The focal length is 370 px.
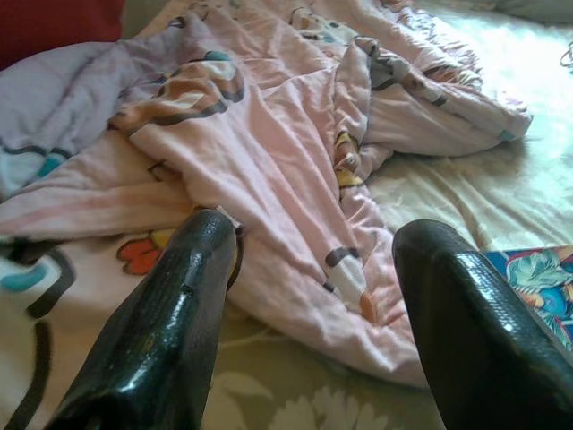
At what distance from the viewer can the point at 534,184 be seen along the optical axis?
18.99 inches

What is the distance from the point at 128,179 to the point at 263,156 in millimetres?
124

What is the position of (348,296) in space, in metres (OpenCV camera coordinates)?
(0.050, 0.066, 0.289)

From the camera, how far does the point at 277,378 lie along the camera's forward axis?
0.867 feet

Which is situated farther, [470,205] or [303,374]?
[470,205]

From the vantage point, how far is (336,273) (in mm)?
297

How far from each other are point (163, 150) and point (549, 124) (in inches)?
26.38

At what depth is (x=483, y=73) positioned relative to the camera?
2.132 feet

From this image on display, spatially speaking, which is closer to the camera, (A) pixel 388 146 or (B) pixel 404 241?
(B) pixel 404 241

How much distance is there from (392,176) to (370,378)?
262 mm

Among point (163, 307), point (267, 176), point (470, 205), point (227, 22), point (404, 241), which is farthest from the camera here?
point (227, 22)

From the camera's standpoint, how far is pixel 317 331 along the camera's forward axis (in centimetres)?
25.5

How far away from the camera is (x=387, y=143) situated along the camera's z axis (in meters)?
0.455

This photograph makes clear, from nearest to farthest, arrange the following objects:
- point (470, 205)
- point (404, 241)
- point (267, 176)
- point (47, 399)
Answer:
point (404, 241) → point (47, 399) → point (267, 176) → point (470, 205)

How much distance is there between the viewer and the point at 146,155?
0.338 m

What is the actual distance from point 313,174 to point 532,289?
22.9 centimetres

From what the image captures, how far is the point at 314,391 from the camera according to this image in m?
0.263

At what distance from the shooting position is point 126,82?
0.518 m

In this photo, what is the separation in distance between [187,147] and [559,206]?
0.456 m

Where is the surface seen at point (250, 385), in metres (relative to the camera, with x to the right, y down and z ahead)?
(-0.026, 0.125, 0.263)

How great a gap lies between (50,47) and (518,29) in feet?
4.192

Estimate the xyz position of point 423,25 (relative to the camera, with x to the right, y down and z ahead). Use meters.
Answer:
(0.332, -0.457, 0.871)
